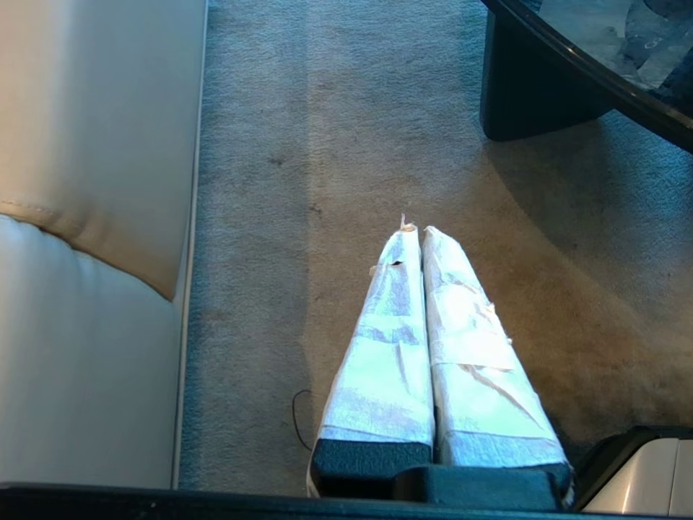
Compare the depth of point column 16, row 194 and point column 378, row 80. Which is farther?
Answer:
point column 378, row 80
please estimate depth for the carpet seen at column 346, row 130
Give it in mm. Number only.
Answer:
796
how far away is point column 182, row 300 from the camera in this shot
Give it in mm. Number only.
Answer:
551
